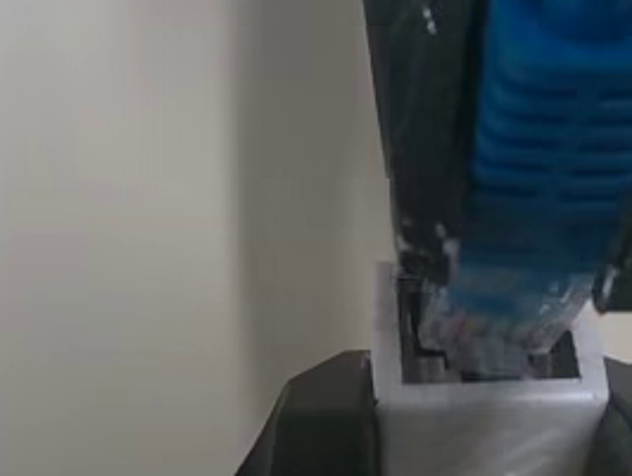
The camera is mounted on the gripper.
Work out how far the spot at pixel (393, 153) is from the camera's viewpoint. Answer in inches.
Close to 2.5 in.
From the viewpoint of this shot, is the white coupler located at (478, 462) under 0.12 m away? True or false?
true
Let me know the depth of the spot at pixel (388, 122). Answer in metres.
The depth is 0.064 m.
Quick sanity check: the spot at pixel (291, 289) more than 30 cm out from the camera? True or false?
false
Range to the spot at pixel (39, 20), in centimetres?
14.1 cm.
